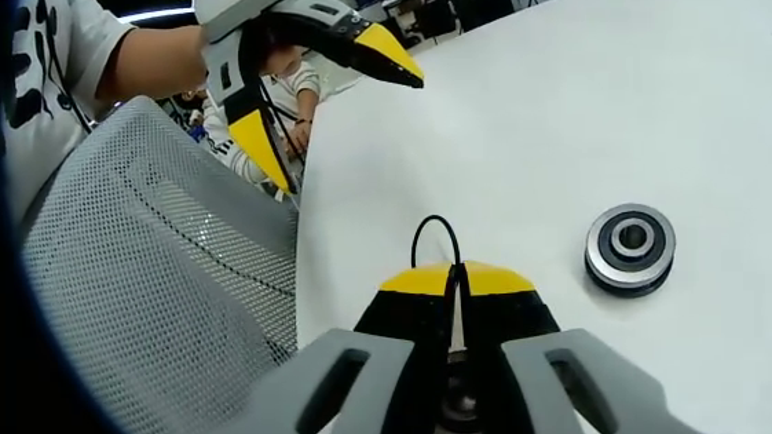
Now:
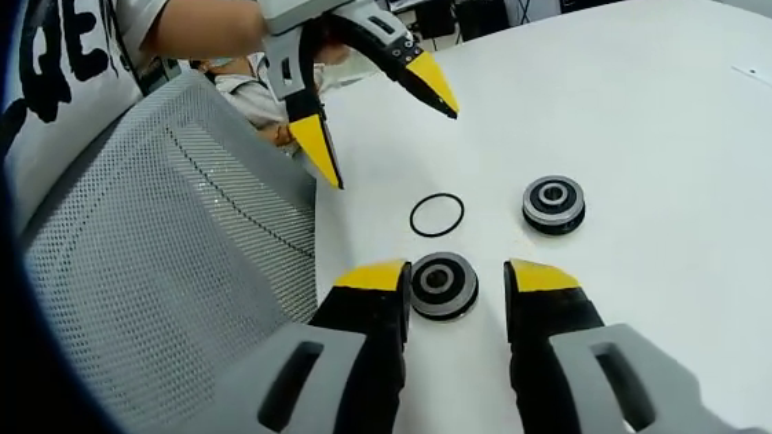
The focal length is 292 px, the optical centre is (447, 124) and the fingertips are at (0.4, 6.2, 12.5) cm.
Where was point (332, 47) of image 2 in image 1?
[281, 52]
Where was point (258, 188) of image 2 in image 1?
[236, 235]
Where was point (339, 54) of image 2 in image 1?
[290, 59]
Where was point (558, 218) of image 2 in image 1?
[641, 278]
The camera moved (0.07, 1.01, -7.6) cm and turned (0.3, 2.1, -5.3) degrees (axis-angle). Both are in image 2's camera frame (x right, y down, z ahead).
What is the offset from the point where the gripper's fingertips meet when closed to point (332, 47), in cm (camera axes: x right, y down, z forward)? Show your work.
Same point in image 1: (281, 52)
Lens distortion: too large to triangulate
Depth by eye ~ 23.2 cm
Right of the camera ~ -9.9 cm
Down from the camera ~ -6.7 cm
Offset = (right, down, depth) - fingertips = (-9.9, -6.7, 23.2) - (0.4, 6.2, 12.5) = (-10.3, -12.9, 10.7) cm
Between the fingers? no
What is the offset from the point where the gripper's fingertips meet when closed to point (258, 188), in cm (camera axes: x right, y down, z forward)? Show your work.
Same point in image 1: (236, 235)
Lens distortion: too large to triangulate
Depth by eye ~ 22.5 cm
Right of the camera ~ -17.6 cm
Down from the camera ~ 5.9 cm
Offset = (right, down, depth) - fingertips = (-17.6, 5.9, 22.5) - (0.4, 6.2, 12.5) = (-18.0, -0.3, 10.0) cm
Between the fingers? no
